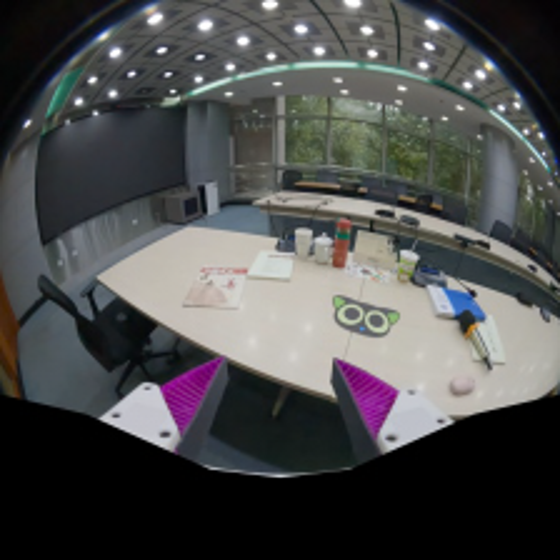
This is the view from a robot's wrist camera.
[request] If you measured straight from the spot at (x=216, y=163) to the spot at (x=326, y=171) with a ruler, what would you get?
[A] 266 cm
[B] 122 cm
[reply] A
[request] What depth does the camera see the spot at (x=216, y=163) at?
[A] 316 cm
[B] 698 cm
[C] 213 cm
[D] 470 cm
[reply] D
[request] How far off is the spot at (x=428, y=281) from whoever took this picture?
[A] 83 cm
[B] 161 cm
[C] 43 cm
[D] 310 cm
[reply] A
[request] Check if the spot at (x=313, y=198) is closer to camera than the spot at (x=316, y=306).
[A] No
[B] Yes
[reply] A
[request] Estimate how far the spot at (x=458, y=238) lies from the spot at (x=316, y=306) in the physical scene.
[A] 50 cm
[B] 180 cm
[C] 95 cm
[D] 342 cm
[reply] B
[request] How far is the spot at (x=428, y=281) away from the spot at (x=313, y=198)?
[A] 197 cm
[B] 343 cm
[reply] A
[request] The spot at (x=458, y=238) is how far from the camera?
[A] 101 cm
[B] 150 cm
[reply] B
